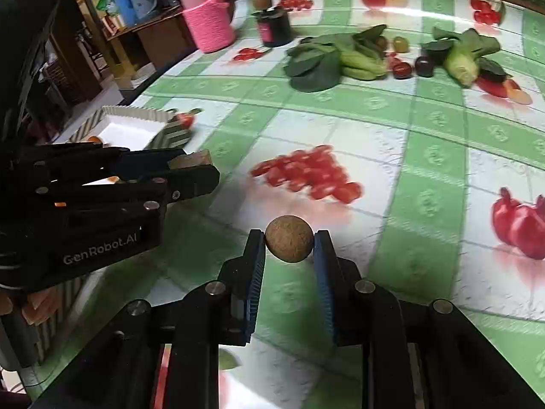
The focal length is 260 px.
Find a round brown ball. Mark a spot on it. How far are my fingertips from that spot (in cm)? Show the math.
Where the fingertips would meet: pixel (289, 242), depth ≈ 12.9 cm
Round brown ball: pixel (289, 239), depth ≈ 11.3 cm
Ahead = object depth - fingertip depth = 11.3 - 12.9 = -1.6 cm
Right of the fingertips ≈ 0.0 cm
Down from the fingertips ≈ -0.6 cm
Distance = sqrt(ahead^2 + right^2 + down^2) = sqrt((-1.6)^2 + 0.0^2 + (-0.6)^2) = 1.7 cm
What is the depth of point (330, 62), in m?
0.277
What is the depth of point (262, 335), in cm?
13.6
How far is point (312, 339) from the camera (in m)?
0.131
